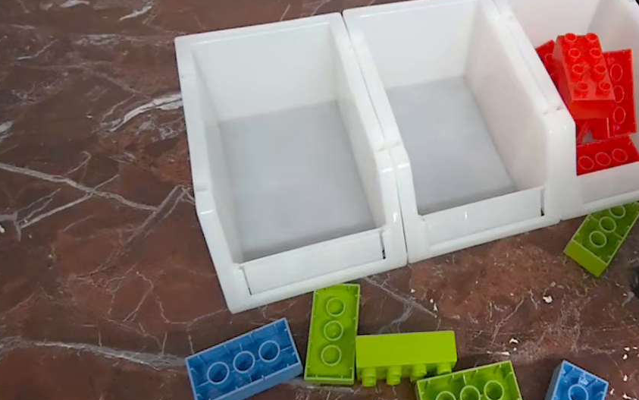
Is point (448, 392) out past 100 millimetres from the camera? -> Yes
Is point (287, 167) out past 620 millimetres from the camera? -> No
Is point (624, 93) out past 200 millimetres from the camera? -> Yes
